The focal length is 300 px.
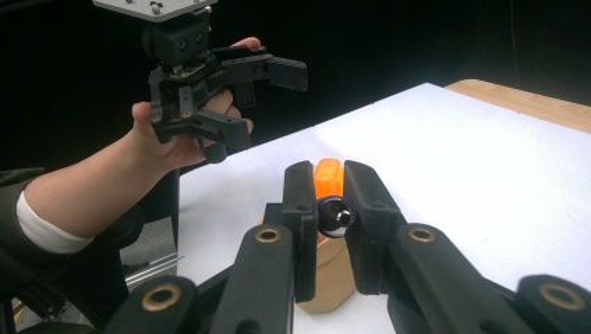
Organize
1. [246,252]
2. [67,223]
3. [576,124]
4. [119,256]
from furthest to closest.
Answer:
1. [119,256]
2. [576,124]
3. [67,223]
4. [246,252]

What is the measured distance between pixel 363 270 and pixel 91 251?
43.2 centimetres

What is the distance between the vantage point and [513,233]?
10.58 inches

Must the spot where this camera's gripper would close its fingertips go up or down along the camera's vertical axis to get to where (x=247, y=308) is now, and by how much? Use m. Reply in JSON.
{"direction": "down", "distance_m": 0.016}

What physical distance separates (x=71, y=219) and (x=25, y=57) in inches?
31.15

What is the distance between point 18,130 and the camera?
90.7cm

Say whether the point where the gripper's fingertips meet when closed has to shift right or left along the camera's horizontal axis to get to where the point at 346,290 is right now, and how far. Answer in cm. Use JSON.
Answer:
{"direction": "right", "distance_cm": 3.1}

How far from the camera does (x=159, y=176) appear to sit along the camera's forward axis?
36.1 centimetres

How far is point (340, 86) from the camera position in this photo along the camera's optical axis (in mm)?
1131

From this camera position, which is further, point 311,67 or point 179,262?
point 311,67

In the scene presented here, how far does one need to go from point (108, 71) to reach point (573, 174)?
3.636ft

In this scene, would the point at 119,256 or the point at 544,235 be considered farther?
the point at 119,256

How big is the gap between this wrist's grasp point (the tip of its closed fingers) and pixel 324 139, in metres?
0.394

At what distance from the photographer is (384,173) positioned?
38.7 cm

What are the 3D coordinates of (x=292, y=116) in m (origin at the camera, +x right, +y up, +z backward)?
(-0.016, 0.185, -1.108)

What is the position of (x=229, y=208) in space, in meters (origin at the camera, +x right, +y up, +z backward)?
(-0.090, -0.055, -0.405)

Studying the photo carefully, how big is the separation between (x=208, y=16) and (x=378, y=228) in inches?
10.21

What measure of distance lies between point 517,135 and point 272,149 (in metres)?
0.350

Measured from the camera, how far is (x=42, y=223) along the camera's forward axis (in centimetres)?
34.0

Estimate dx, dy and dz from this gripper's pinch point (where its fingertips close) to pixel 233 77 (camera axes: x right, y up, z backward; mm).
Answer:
(-69, 93, -177)

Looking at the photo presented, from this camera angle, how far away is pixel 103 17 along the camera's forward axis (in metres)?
0.873

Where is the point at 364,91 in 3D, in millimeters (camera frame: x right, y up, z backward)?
(265, 295, -1179)

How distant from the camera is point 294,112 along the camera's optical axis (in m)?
1.106

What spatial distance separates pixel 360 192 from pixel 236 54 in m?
0.260

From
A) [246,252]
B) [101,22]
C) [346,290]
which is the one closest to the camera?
[246,252]

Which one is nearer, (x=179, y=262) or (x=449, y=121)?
(x=179, y=262)

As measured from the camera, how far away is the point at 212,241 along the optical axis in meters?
0.357
